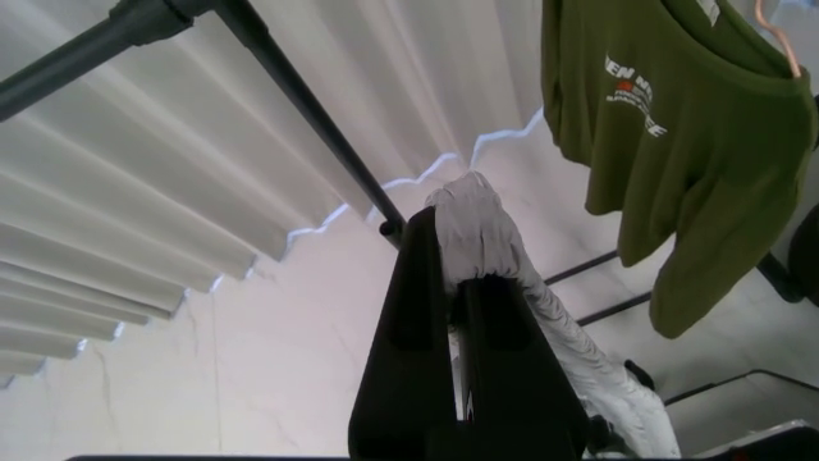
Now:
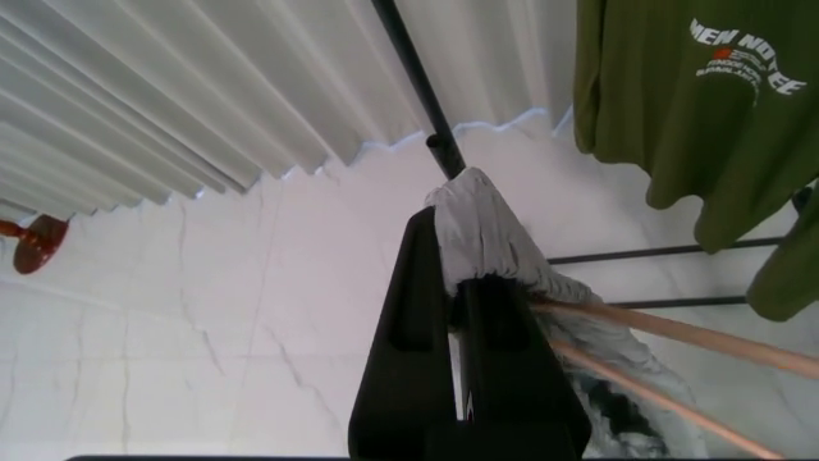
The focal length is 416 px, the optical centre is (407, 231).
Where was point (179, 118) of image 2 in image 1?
[79, 259]
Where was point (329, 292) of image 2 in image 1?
[295, 398]
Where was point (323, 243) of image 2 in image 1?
[274, 347]
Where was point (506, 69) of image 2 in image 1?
[411, 131]
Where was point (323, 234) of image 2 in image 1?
[271, 337]
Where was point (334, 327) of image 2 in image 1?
[311, 434]
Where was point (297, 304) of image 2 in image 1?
[263, 422]
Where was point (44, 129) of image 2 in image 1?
out of view
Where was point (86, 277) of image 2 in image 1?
out of view
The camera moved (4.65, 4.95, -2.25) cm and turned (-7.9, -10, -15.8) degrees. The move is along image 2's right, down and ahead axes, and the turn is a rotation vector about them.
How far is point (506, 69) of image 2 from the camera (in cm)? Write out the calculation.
Same point in image 1: (411, 131)
Lens distortion: small
With the camera's turn undone = (411, 131) rotated by (7.9, 10, 15.8) degrees = (523, 81)
Parallax in x = 523 − 506 = 17 px
Pixels from centre = 523 − 407 = 116 px
Depth = (focal length × move right − pixels from centre × move ahead) / parallax = (416 × 4.65 − 116 × (-2.25)) / 17 = (1934.4 − (-261)) / 17 = 2195.4 / 17 = 129.1 cm
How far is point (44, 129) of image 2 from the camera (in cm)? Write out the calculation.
Same point in image 1: out of view, so can't triangulate
Depth ≈ 152.8 cm
